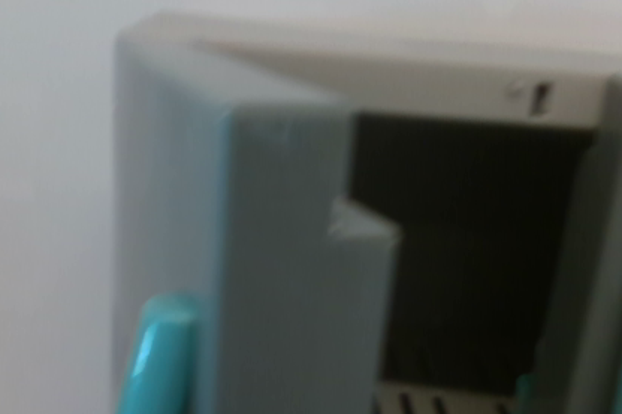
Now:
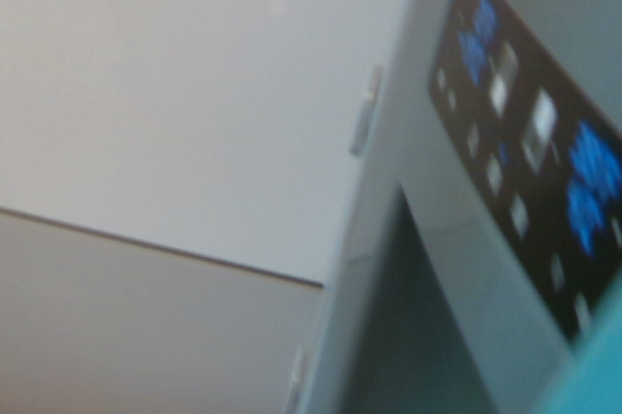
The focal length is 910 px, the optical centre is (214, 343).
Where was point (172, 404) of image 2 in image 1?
out of view
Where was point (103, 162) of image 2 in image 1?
out of view
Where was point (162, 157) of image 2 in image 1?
out of view
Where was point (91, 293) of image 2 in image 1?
out of view
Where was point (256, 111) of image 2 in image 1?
[71, 397]
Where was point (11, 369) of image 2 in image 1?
out of view
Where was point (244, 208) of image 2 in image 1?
out of view
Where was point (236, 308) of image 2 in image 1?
out of view
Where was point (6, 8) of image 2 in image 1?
out of view
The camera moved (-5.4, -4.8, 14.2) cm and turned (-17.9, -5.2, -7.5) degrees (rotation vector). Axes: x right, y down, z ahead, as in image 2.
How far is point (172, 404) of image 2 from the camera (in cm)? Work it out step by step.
Match in image 1: out of view, so can't triangulate
Depth by eye ≈ 60.0 cm
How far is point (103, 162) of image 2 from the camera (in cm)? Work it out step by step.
Match in image 1: out of view, so can't triangulate
Depth by eye ≈ 49.8 cm
